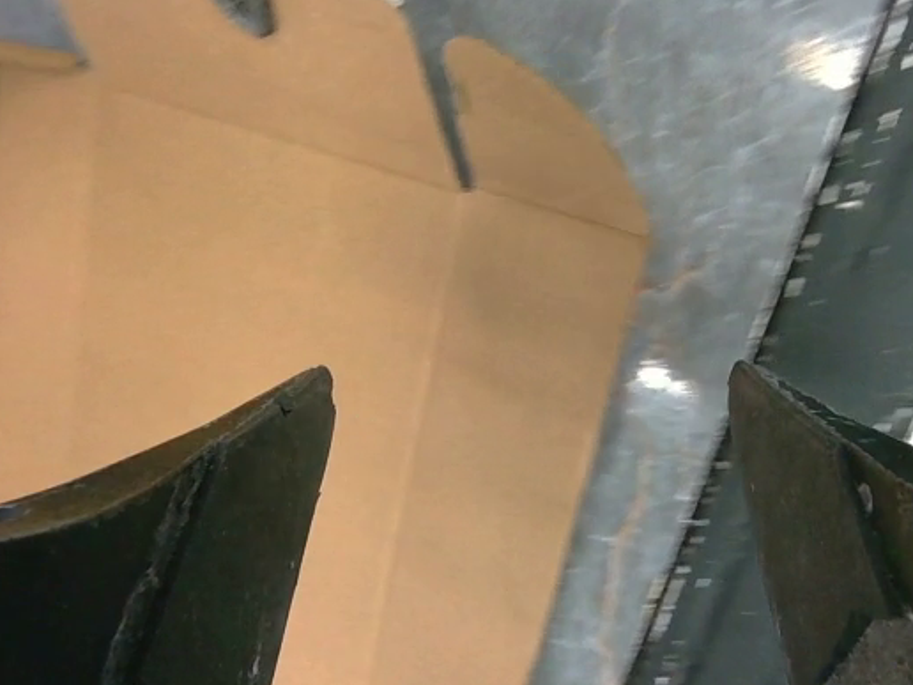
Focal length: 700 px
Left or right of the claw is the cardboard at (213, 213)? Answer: left
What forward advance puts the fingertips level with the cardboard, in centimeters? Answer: 11.9 cm
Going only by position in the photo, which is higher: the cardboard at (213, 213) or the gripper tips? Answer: the cardboard at (213, 213)
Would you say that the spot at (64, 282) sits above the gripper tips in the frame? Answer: yes
